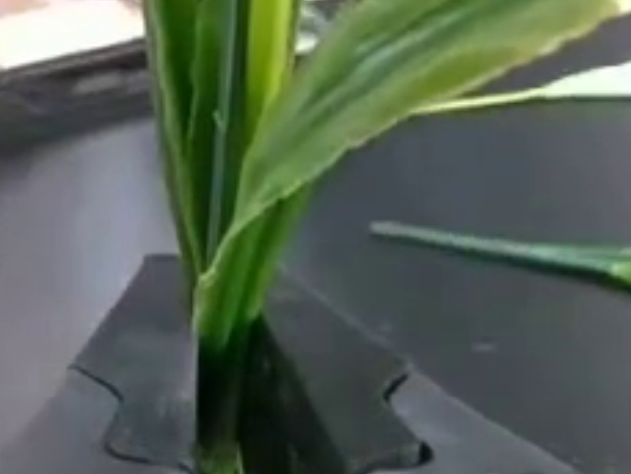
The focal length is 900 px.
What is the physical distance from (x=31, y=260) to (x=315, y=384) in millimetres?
470

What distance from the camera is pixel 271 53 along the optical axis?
8.6 cm

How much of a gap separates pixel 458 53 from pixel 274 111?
1.8 cm

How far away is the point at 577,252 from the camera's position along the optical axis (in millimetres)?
497

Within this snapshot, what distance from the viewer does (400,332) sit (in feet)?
1.523

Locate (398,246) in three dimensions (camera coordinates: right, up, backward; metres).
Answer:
(0.042, -0.004, -0.508)

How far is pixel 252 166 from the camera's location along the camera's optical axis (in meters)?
0.086

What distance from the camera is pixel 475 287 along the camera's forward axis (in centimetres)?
48.4

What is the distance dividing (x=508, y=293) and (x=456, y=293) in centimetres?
2.5

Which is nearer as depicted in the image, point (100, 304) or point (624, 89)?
point (100, 304)

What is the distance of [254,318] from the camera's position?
90 mm

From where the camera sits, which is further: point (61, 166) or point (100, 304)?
point (61, 166)

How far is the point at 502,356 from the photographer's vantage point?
451 millimetres

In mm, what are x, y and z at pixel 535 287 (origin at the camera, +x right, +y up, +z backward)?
(107, -24, -482)

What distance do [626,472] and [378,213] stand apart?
18.6cm

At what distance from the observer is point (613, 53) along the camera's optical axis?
62.3cm

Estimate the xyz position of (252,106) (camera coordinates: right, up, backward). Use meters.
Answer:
(-0.006, 0.013, -0.087)

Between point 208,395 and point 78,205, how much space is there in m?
0.498

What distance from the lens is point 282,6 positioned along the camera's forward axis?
0.085 meters

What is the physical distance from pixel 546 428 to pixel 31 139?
374mm
